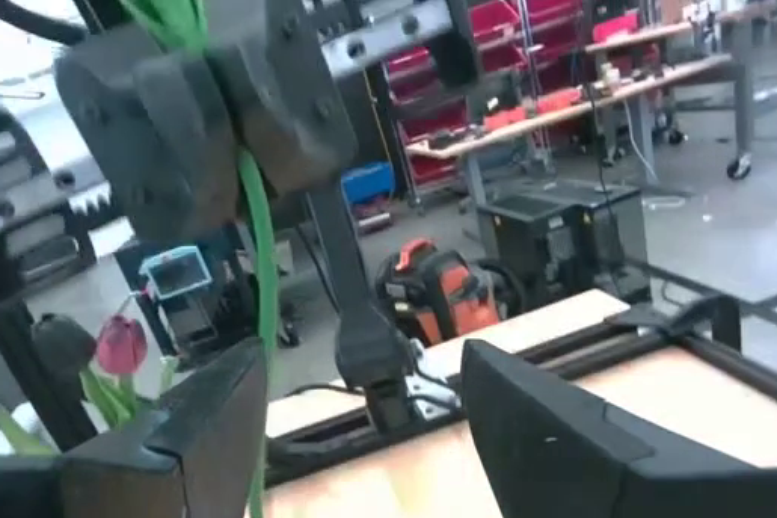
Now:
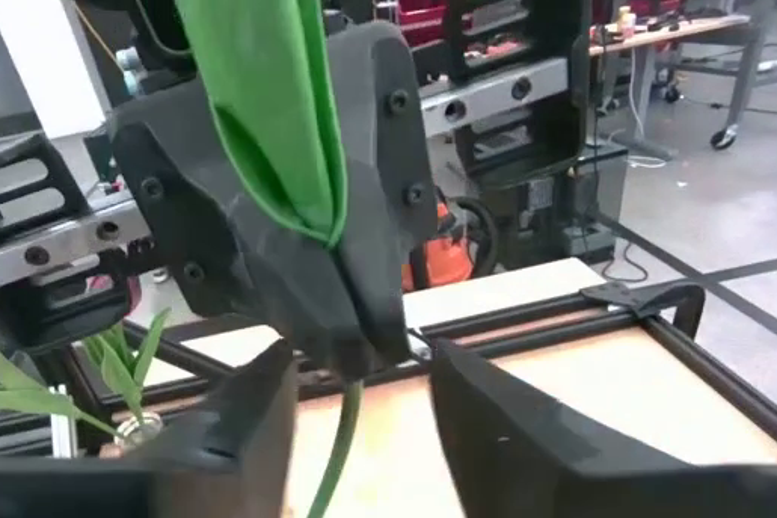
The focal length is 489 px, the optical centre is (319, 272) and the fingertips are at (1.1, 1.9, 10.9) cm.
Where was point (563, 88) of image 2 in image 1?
[449, 27]
